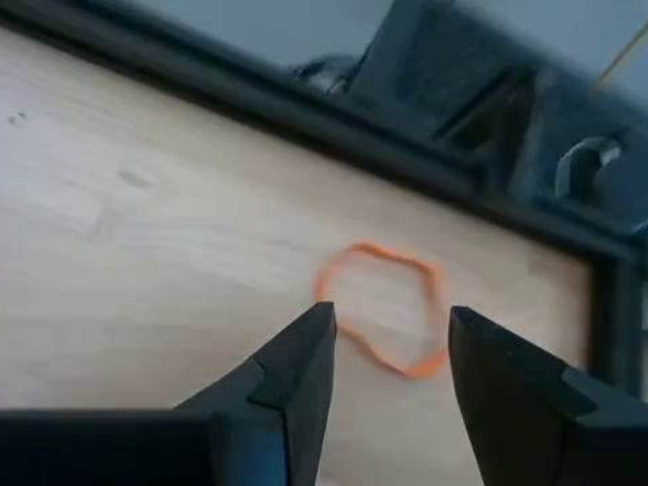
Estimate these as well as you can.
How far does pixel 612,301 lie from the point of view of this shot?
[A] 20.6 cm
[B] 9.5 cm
A
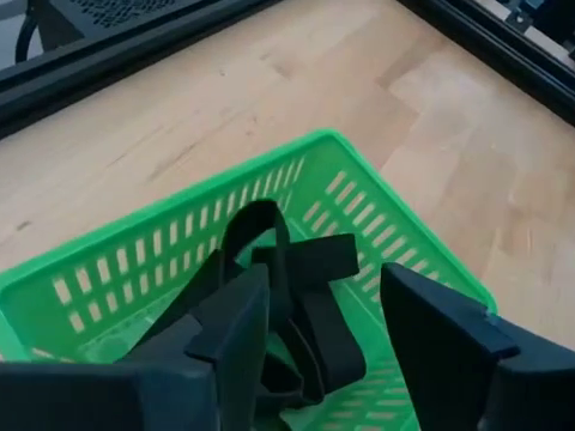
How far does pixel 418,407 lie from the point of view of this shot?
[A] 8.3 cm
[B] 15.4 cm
A
